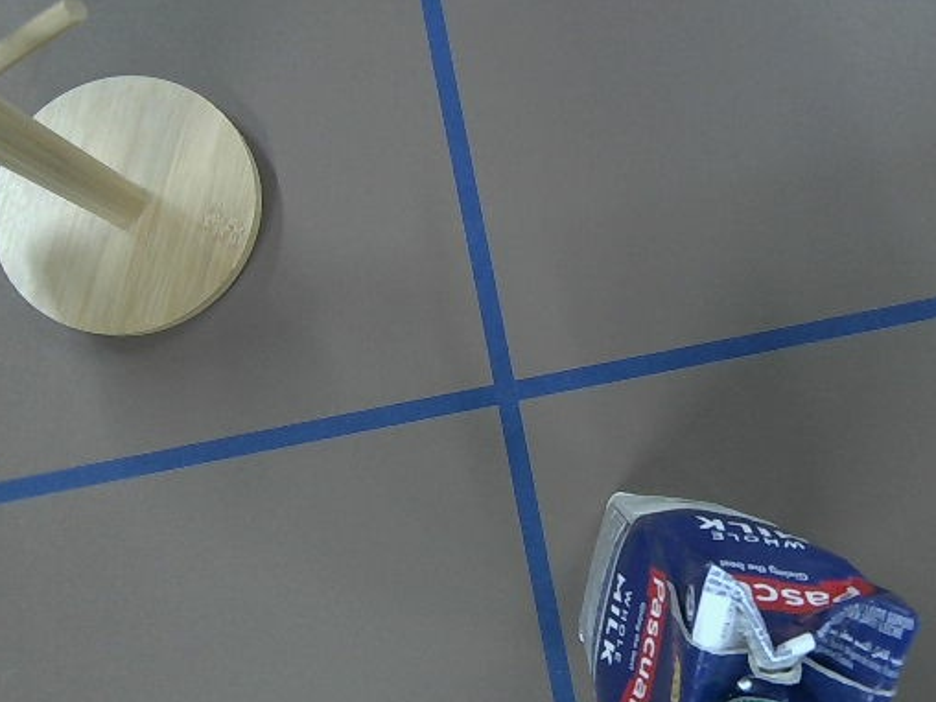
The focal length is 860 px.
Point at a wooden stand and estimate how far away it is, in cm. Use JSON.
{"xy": [128, 192], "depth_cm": 39.7}
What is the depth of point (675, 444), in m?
0.414
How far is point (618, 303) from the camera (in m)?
0.422
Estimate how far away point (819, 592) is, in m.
0.250
